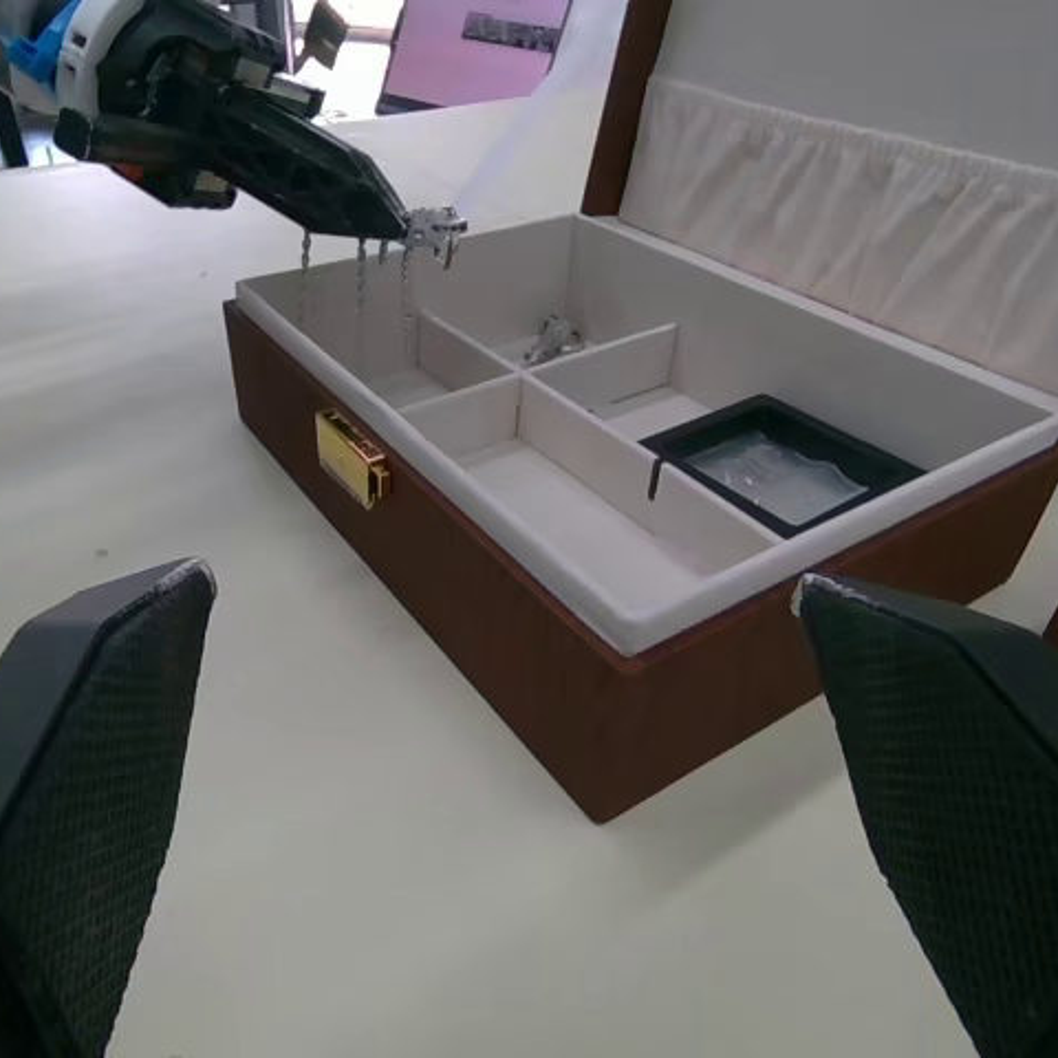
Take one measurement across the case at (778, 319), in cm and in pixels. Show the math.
True span ≈ 23.6 cm
Endpoints: (398, 595), (1038, 131)
Span in the image = sqrt((1038 - 398)^2 + (595 - 131)^2) = 791 px
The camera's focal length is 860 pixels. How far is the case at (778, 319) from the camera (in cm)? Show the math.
Depth = focal length * true span / span in the image = 860 * 23.6 / 791 = 25.7 cm
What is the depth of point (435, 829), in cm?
20.0
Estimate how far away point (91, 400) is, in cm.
36.7
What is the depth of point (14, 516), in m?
0.299
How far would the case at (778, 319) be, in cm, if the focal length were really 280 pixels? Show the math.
Depth = focal length * true span / span in the image = 280 * 23.6 / 791 = 8.4 cm
